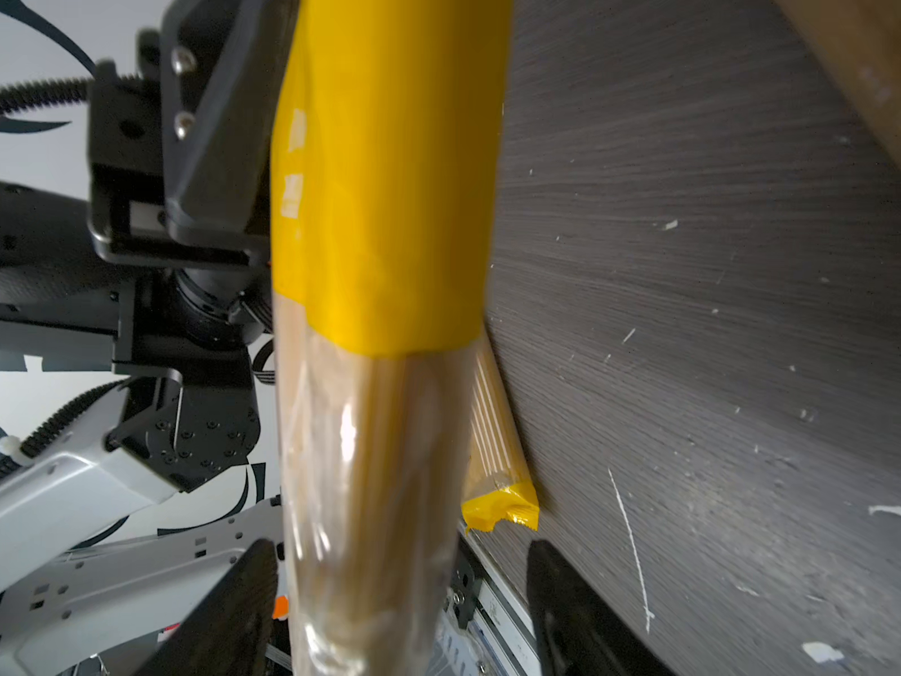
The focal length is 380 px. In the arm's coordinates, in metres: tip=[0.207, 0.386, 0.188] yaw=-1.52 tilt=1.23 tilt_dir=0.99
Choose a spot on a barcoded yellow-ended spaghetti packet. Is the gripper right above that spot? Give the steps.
Barcoded yellow-ended spaghetti packet: at (500, 494)
Going straight down, the gripper lands at: (756, 485)
Gap right in the picture ≈ -0.141 m
Gap up in the picture ≈ -0.032 m
Picture right, in the arm's axes = (cos(yaw), sin(yaw)) = (cos(-1.52), sin(-1.52)) = (0.051, -0.999)
Picture up, in the arm's axes = (-sin(yaw), cos(yaw)) = (0.999, 0.051)
Move = gap right × picture right + gap up × picture up = -0.141 × (0.051, -0.999) + (-0.032) × (0.999, 0.051) = (-0.039, 0.139) m
New position = tip + move = (0.207, 0.386) + (-0.039, 0.139) = (0.168, 0.525) m
Distance to move = √((-0.039)² + 0.139²) = 0.144 m
Lined up (within 0.02 m)? 0.144 ≥ 0.02, so no
